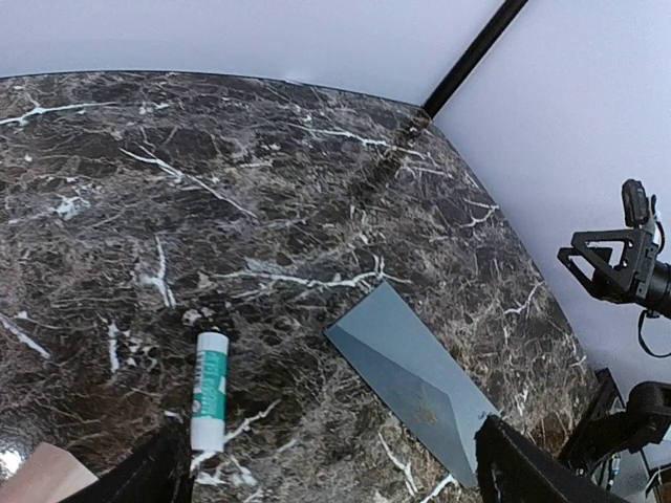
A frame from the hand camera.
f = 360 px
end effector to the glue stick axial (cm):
9.8
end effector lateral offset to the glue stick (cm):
left 8.5
